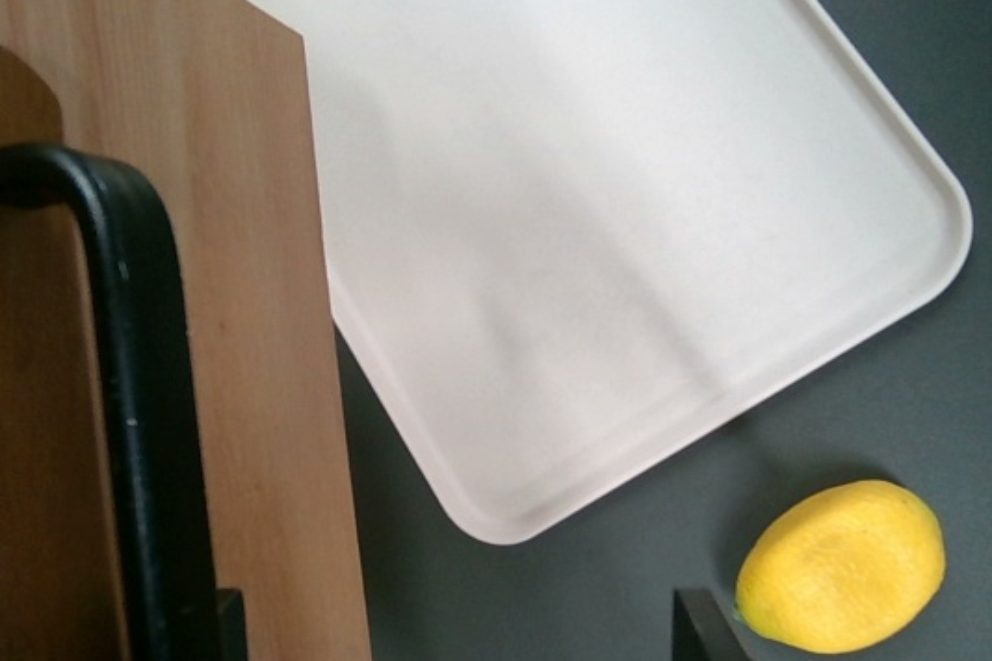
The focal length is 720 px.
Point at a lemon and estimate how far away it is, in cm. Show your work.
Position in the image: (840, 567)
Edge pixels: (754, 630), (933, 510)
Size in the image = sqrt((933 - 754)**2 + (630 - 510)**2) = 216 px
Actual size ~ 8.5 cm
Distance from the camera = focal length * actual size / size in the image = 720 * 8.5 / 216 = 28.3 cm
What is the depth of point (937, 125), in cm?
28.7
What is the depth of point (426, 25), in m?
0.363
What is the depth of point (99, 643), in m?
0.130
